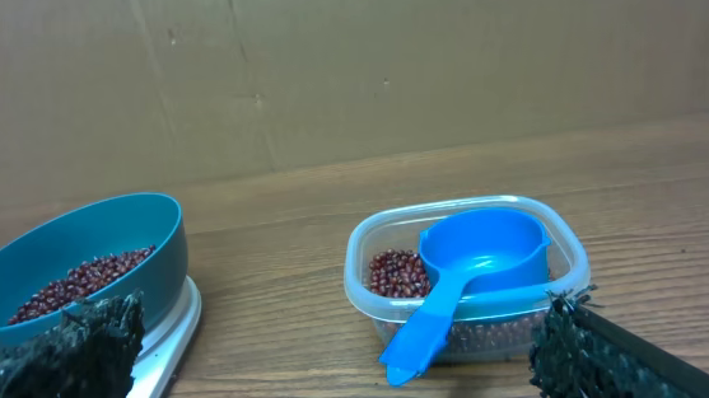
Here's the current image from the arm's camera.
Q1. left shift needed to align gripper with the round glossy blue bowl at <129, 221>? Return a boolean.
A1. True

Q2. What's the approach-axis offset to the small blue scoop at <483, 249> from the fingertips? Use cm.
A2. Approx. 20.6 centimetres.

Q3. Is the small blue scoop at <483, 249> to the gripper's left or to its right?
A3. Right, as far as I can tell.

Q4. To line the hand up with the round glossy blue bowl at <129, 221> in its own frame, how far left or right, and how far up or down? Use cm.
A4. Go 21.3 centimetres to the left and 14.4 centimetres down.

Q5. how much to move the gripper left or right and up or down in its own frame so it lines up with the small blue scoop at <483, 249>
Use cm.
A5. To line the gripper up with the small blue scoop at <483, 249> in its own frame, it should move 11.1 centimetres to the right and 12.9 centimetres down.

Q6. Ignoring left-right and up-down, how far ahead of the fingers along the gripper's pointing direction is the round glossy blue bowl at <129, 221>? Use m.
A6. Still 0.269 metres.

